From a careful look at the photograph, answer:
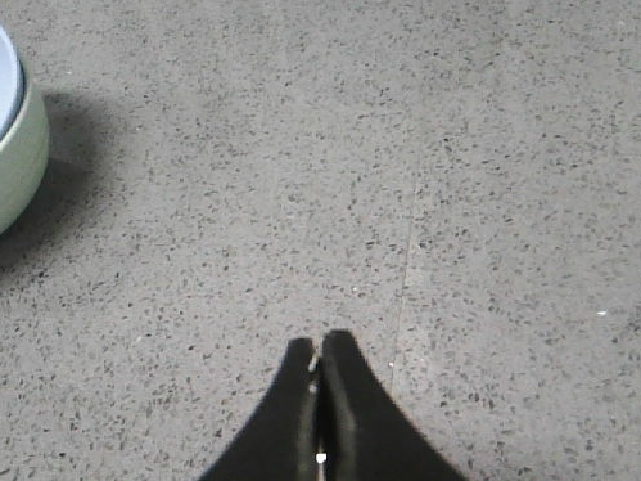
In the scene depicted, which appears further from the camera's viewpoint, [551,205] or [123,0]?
[123,0]

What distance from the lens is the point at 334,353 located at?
0.10 meters

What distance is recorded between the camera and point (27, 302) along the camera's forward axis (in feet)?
0.92

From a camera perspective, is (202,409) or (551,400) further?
(202,409)

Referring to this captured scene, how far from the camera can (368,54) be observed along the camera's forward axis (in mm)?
340

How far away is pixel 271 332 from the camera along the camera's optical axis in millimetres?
251

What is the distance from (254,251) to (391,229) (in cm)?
6.0

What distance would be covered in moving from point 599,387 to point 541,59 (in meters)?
0.17

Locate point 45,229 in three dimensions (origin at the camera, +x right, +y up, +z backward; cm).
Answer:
(-13.2, 0.5, -30.5)

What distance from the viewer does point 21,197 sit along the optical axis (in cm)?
28.2

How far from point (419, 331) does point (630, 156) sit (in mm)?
121

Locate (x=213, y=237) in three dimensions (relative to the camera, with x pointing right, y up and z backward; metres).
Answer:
(-0.048, 0.001, -0.285)

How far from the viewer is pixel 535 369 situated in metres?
0.23

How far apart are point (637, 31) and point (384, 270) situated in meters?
0.18

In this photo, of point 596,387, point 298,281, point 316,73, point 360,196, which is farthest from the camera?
point 316,73

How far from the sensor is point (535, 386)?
22.2 cm

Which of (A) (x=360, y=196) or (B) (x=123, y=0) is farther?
(B) (x=123, y=0)

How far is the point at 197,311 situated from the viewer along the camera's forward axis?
26.3cm

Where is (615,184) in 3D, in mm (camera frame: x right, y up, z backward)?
(122, 23, -264)

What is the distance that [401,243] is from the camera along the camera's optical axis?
0.27 m

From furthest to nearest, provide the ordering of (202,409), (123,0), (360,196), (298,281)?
(123,0), (360,196), (298,281), (202,409)

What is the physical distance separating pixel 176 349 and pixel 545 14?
253 mm

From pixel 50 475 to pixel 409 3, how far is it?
0.966 ft
